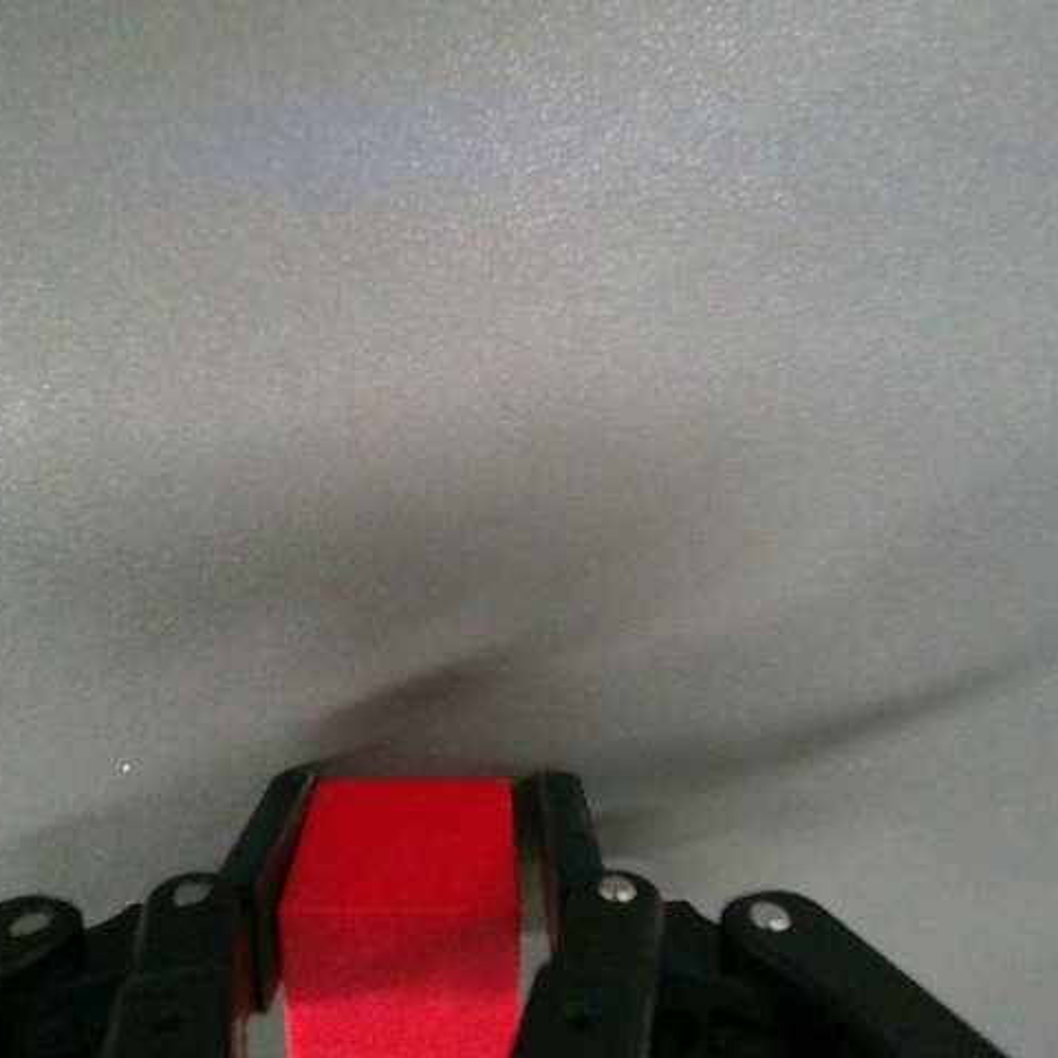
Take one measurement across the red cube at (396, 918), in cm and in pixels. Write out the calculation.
True span ≈ 3.5 cm
Opposite edges: (276, 918), (521, 918)
Span in pixels = 521 - 276 = 245 px
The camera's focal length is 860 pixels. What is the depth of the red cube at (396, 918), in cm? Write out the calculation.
Distance = focal length * true span / span in pixels = 860 * 3.5 / 245 = 12.3 cm
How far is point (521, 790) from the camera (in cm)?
14.8
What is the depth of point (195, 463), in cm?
13.4
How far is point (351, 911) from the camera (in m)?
0.120
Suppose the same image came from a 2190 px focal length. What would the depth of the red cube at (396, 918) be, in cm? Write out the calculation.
Distance = focal length * true span / span in pixels = 2190 * 3.5 / 245 = 31.3 cm
